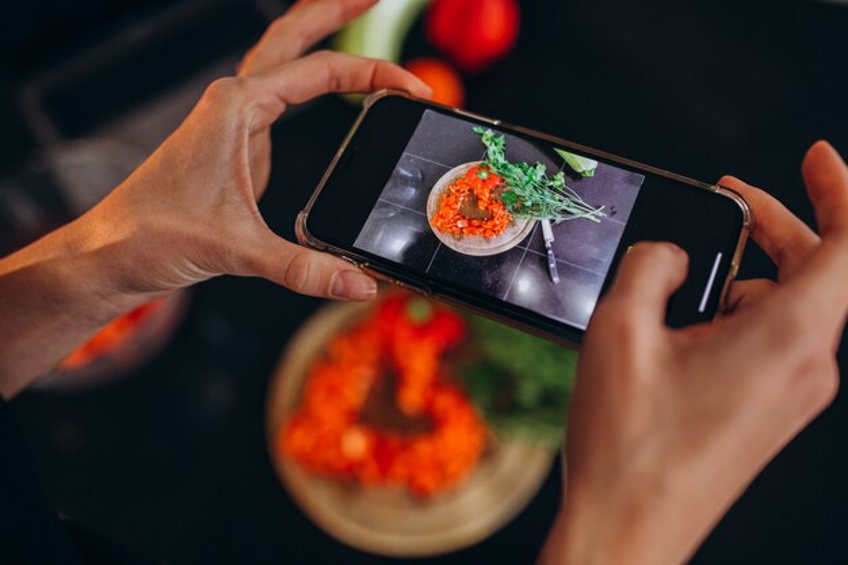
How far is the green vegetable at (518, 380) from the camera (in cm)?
52.9
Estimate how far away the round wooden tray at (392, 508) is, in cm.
52.4
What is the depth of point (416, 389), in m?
0.540
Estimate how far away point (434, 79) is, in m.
0.586
